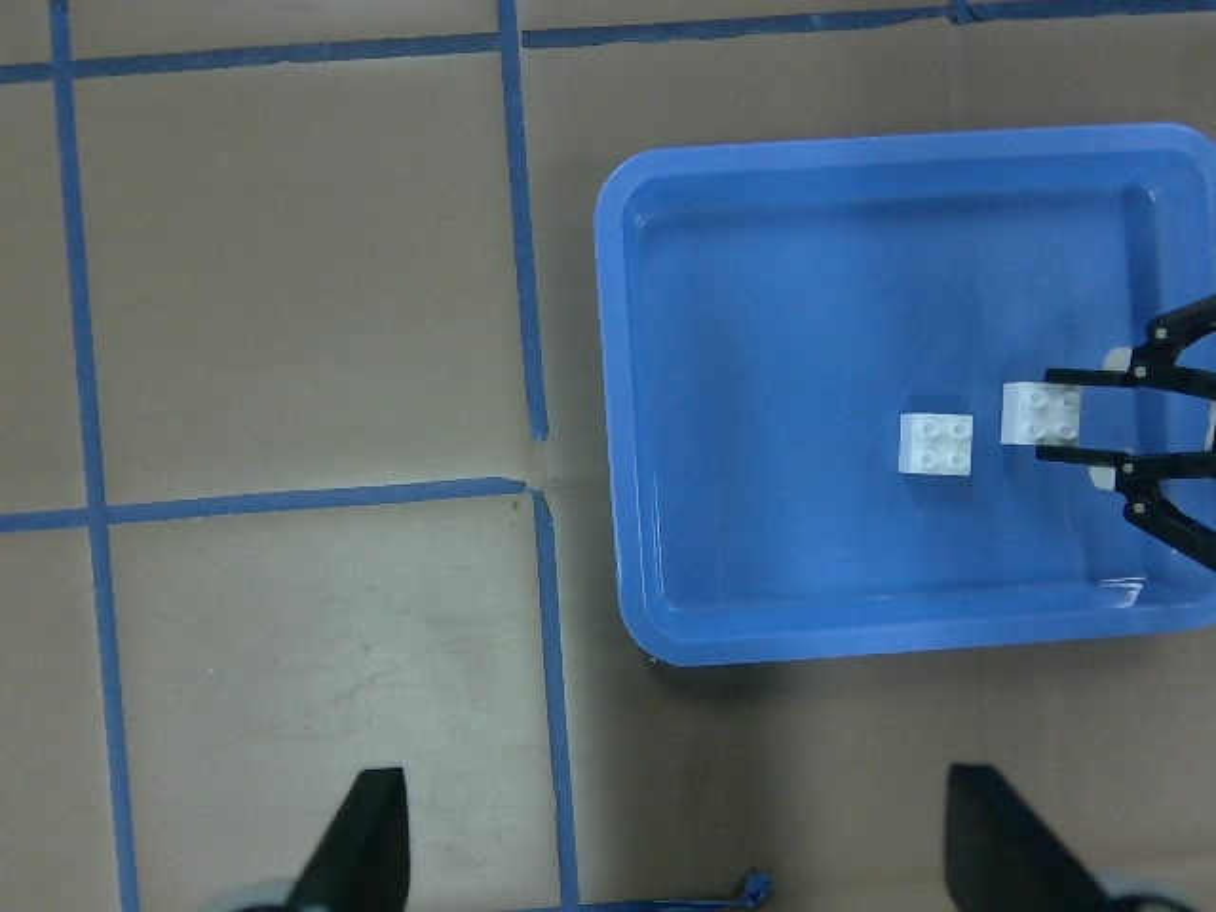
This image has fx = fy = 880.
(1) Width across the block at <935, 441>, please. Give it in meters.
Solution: 0.035 m
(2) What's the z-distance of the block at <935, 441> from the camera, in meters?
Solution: 0.468 m
